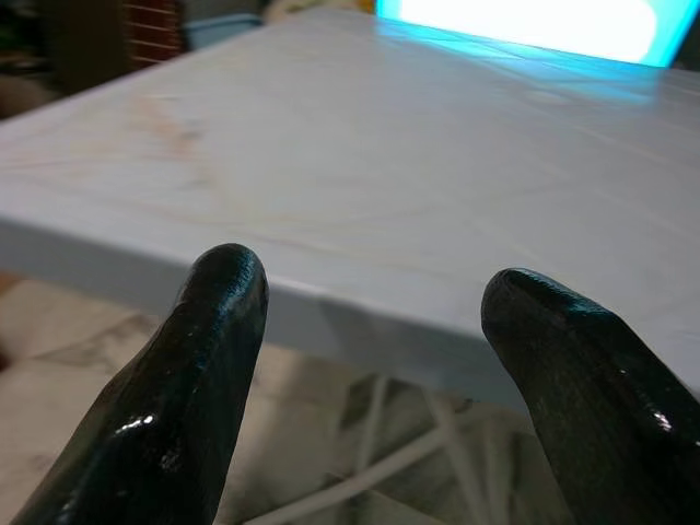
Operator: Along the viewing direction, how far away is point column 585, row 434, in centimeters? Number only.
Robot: 6.7
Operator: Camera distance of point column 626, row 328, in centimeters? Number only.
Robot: 7.1
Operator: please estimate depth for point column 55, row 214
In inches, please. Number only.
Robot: 8.3
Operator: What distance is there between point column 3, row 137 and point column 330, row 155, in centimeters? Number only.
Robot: 19.7
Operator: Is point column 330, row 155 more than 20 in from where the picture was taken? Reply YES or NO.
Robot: NO
